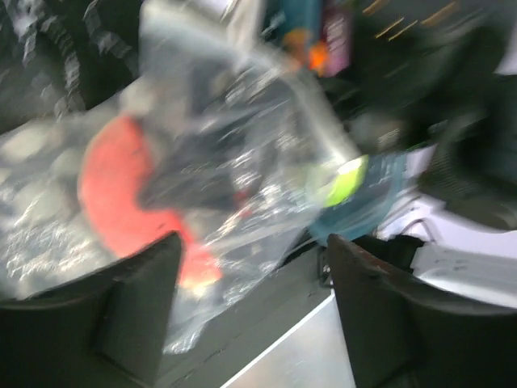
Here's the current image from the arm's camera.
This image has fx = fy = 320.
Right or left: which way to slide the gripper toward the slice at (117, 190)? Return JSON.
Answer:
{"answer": "left"}
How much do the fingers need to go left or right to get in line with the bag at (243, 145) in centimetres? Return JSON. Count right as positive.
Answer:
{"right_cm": -0.9}
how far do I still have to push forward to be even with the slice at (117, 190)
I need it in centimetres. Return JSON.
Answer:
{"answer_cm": 7.5}
